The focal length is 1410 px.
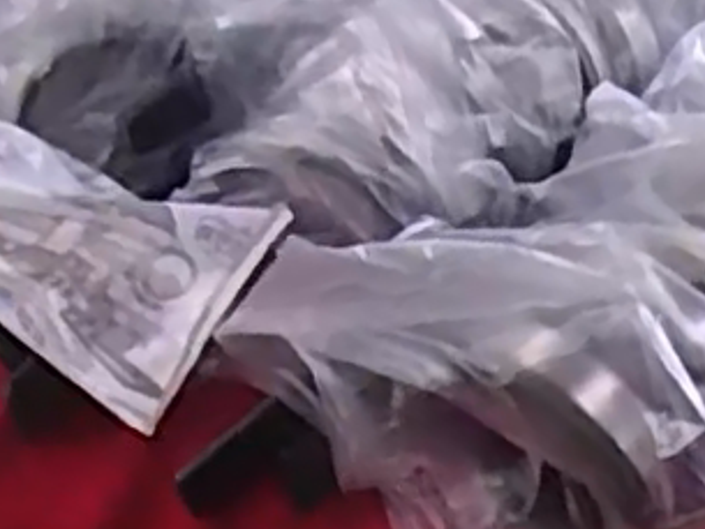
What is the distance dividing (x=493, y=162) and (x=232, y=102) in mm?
111

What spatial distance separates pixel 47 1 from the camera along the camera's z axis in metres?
0.49

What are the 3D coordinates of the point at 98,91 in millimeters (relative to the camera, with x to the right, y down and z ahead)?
(-85, -58, 500)

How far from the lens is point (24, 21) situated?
1.631 ft

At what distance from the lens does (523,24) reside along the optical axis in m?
0.48

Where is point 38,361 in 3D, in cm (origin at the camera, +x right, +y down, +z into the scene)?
(-9.6, 3.1, 45.0)

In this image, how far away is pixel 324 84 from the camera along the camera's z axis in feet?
1.52

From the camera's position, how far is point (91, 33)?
1.658 feet

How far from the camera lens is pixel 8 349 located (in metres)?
0.46

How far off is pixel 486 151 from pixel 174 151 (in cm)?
12.2

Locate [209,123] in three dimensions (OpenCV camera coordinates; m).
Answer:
(-0.050, -0.050, 0.525)

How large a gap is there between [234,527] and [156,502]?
2.4cm

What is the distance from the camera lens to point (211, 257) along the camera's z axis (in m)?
0.44

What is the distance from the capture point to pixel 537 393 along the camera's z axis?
0.35 meters

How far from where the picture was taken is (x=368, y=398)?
376mm
